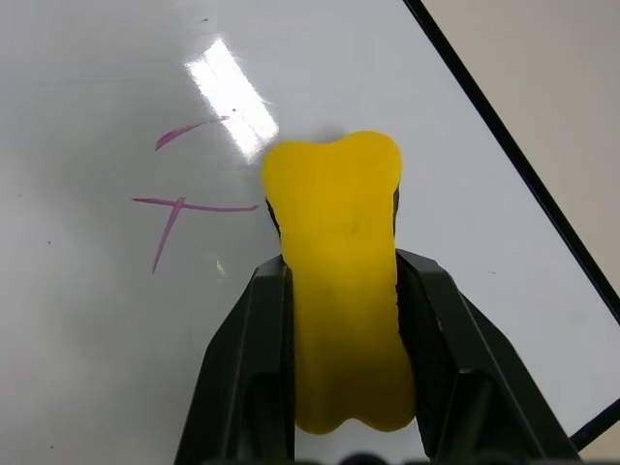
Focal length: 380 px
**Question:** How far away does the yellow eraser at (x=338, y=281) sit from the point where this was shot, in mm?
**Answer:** The yellow eraser at (x=338, y=281) sits about 83 millimetres away.

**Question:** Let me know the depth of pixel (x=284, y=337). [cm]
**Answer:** Somewhere near 6.7 centimetres.

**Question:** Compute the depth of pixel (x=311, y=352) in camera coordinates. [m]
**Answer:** The camera is 0.080 metres from pixel (x=311, y=352).

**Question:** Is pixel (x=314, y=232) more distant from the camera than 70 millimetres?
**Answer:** yes

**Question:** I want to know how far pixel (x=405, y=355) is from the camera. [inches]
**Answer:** The camera is 3.1 inches from pixel (x=405, y=355).

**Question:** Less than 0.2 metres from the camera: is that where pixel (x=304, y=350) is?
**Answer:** yes

